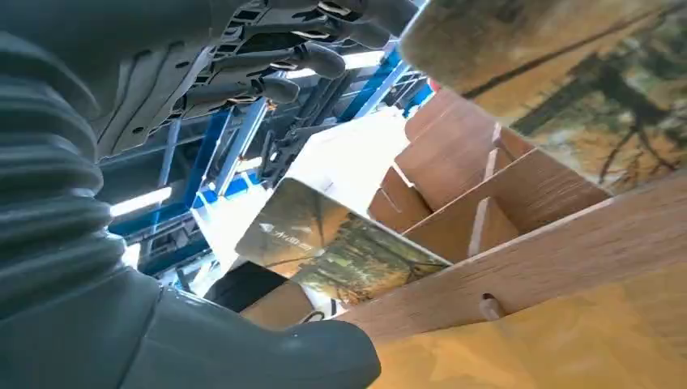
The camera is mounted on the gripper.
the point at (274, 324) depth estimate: 0.948 m
